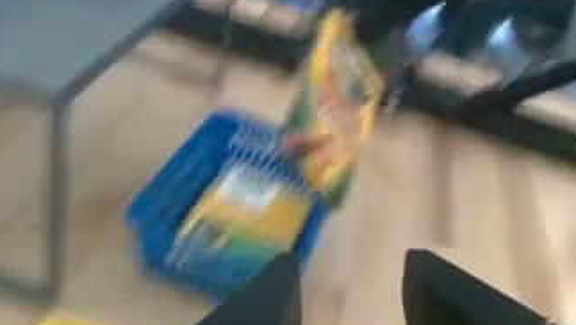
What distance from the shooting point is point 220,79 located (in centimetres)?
62.4

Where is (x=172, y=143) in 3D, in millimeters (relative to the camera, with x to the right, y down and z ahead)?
(-102, -16, 516)

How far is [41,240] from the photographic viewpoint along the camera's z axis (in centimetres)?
39.4

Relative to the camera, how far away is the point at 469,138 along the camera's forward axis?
2.147 feet

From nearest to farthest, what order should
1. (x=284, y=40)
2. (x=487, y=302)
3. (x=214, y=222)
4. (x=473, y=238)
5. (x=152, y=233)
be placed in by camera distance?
(x=487, y=302) < (x=152, y=233) < (x=214, y=222) < (x=473, y=238) < (x=284, y=40)

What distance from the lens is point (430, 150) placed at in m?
0.612

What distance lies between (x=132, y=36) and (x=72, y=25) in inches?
1.27

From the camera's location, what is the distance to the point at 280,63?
675mm

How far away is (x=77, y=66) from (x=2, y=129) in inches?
9.04

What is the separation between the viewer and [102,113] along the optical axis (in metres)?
0.525

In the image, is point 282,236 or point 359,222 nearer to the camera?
point 282,236

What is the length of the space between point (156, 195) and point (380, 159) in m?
0.265

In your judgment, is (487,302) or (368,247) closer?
(487,302)

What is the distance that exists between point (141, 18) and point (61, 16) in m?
0.045

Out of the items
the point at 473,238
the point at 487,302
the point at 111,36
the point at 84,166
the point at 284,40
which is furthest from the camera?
the point at 284,40

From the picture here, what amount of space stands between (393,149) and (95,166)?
0.965 ft

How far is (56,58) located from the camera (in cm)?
28.7

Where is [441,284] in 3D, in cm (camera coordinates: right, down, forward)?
(2.4, 1.9, 8.8)

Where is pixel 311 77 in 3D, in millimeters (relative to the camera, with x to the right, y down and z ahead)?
(13, -48, 329)

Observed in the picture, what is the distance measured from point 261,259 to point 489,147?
0.365 metres

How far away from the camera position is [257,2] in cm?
79.9

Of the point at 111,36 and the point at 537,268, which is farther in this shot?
the point at 537,268

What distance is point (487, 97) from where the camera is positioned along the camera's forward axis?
648 millimetres
